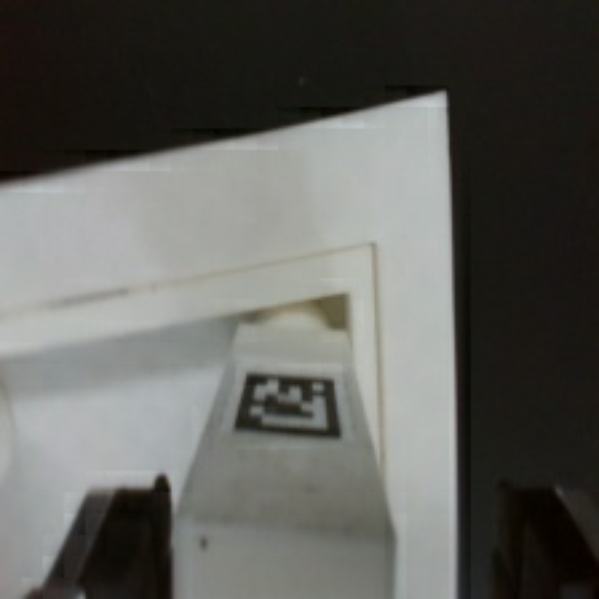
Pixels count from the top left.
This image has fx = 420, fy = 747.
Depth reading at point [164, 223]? About 11.7 centimeters.
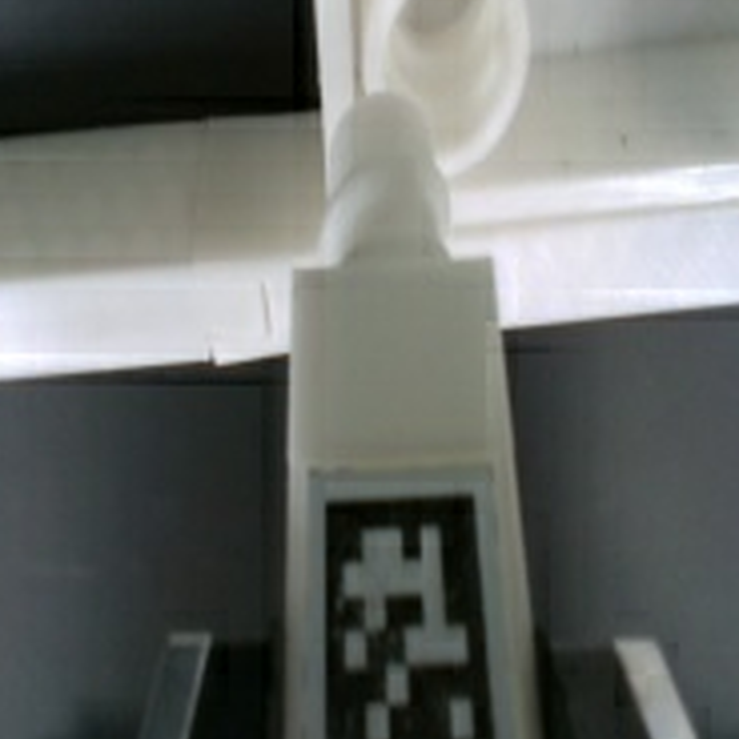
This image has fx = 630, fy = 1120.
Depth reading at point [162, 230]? About 15.2 centimeters.
